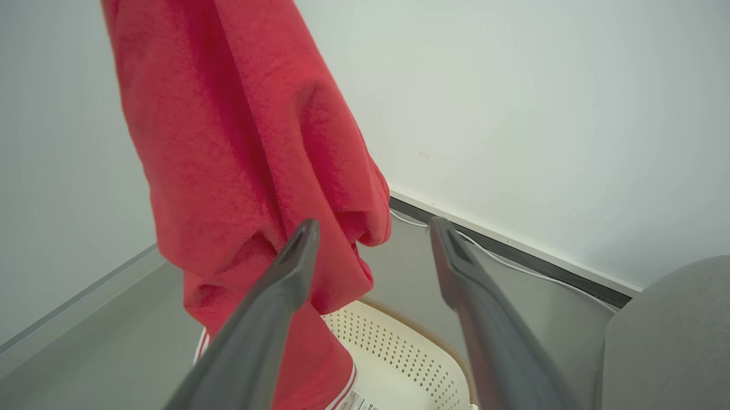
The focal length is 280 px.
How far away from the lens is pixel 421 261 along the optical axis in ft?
2.128

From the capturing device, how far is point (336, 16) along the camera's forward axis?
24.87 inches

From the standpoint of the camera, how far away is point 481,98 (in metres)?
0.517

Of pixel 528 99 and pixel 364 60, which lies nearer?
pixel 528 99

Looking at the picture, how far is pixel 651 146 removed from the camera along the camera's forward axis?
386 mm

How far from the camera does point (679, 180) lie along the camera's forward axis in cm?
38.0

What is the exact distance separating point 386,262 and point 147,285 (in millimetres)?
476

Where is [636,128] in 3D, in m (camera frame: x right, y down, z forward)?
(0.386, -0.105, 0.389)

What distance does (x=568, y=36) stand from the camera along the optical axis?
0.394 meters

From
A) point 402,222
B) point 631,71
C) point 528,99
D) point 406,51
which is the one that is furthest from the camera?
point 402,222

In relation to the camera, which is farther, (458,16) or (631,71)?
(458,16)

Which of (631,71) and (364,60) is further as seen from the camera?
(364,60)

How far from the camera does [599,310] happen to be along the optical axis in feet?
1.810

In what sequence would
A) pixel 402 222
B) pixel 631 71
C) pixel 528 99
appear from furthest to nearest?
pixel 402 222 > pixel 528 99 > pixel 631 71

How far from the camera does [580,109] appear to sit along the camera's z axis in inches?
16.69

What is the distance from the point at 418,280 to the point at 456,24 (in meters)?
0.492

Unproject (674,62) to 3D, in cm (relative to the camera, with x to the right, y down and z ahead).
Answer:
(38.8, -17.6, 33.2)

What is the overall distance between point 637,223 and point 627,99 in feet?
0.653

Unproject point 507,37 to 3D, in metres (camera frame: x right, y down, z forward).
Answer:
(0.228, -0.263, 0.445)

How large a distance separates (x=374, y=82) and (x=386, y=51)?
0.074 m

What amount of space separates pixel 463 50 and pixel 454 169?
235 mm

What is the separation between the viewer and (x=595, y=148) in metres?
0.435
